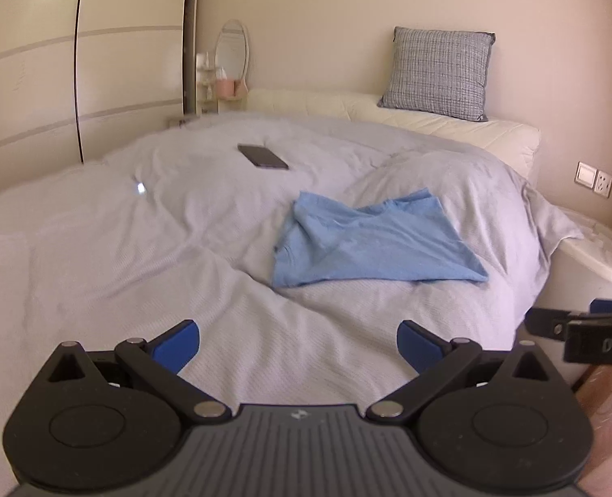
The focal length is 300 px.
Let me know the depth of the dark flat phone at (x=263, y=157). Around 0.64 m.
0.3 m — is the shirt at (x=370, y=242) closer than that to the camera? Nope
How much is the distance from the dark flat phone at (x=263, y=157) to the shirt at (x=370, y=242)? I get 0.34 m.
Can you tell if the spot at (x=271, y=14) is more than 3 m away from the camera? Nope
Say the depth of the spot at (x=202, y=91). The spot at (x=202, y=91) sits about 1.51 m away.
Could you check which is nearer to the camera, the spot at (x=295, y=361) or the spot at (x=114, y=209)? The spot at (x=295, y=361), it seems.
